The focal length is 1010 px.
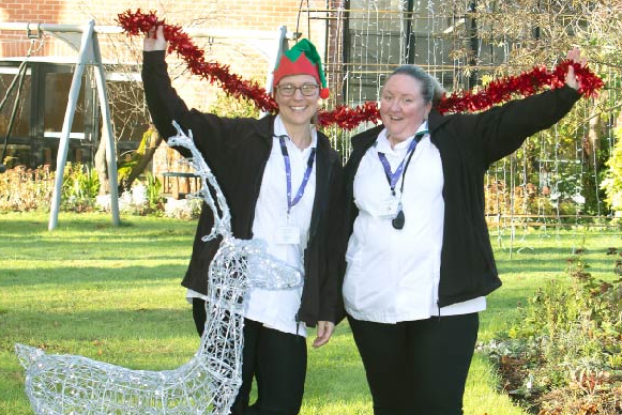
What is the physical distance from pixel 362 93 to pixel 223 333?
474 inches

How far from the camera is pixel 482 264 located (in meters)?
3.71

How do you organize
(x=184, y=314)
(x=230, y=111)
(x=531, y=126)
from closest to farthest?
(x=531, y=126)
(x=184, y=314)
(x=230, y=111)

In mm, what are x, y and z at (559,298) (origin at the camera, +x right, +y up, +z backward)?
(1614, -595, -6597)

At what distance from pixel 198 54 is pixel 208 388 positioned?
4.34 ft

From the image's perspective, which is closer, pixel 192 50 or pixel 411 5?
pixel 192 50

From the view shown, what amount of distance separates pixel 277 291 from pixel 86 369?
0.73m

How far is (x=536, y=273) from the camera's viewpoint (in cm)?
1004

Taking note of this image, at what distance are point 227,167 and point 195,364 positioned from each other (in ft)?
2.42

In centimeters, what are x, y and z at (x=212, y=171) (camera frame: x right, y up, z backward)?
(-37, 13, -381)

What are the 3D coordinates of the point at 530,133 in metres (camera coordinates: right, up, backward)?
(0.79, 0.27, -3.66)

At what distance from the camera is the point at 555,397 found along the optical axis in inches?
217

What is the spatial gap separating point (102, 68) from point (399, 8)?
5111 mm

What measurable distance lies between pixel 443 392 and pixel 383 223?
652 mm

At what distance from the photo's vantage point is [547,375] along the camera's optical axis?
581 centimetres

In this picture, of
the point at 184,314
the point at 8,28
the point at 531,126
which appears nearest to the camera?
the point at 531,126

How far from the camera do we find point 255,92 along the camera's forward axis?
13.9ft

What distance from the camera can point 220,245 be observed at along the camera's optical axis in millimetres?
3657

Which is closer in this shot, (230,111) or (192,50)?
(192,50)

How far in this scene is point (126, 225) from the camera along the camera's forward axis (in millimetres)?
13375

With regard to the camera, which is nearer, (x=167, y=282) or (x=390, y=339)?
(x=390, y=339)

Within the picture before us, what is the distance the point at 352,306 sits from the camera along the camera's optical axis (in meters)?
3.77

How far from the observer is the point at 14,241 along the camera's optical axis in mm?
11527
